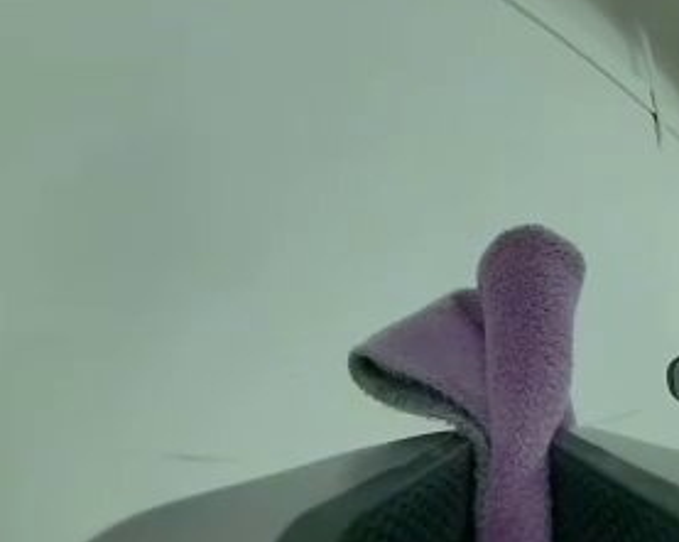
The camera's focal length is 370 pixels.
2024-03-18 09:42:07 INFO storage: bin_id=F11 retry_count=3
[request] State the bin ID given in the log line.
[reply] The bin ID is F11.
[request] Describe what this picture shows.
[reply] A gripper with dark, textured fingers holds a folded, fuzzy purple cloth above a plain pale surface.
[request] Give me the depth of the cloth seen at (528, 462).
[reply] approximately 8.5 cm
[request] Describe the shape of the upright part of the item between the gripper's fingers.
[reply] Long and rounded, like a roll
[request] How far is pixel (594, 153) from me, looking through this camera?
[reply] approximately 79.4 cm
[request] Of pixel (486, 180) and pixel (302, 224), is the latter farther from the camera?
[reply] nope
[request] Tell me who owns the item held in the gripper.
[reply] I can't tell who owns it from the photo.
